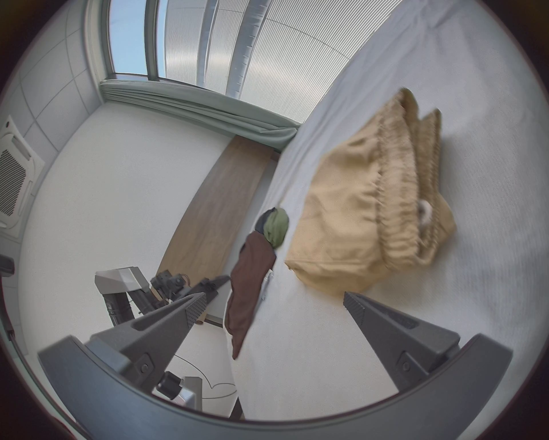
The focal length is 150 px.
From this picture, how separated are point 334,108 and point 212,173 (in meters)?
0.951

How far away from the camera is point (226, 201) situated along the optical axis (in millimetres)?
1044

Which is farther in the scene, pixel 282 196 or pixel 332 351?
pixel 282 196

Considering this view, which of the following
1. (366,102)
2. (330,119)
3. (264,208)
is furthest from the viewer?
(264,208)

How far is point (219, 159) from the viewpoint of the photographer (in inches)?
44.50

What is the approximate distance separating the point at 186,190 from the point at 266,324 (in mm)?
1057

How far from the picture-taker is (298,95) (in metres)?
0.883

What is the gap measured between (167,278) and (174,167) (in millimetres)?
1074

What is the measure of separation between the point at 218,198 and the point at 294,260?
3.126ft

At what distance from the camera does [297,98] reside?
0.908 metres

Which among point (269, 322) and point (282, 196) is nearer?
point (269, 322)

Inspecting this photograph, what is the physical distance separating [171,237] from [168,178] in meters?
0.472

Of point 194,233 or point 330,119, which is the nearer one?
point 330,119

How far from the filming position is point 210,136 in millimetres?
1204

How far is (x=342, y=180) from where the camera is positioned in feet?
0.595

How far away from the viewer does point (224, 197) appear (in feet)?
3.448

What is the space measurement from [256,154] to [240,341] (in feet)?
4.270

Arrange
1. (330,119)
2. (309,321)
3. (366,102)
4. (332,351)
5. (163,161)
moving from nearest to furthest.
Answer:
(332,351), (309,321), (366,102), (330,119), (163,161)

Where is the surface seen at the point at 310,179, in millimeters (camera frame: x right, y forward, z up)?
(104, 400, 114)

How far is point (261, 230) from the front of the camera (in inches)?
21.05

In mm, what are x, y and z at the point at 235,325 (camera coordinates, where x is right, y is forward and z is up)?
(-126, 417, -343)

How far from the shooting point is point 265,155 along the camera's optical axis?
127.1cm

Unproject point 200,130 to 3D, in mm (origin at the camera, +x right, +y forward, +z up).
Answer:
(-691, 1189, 853)
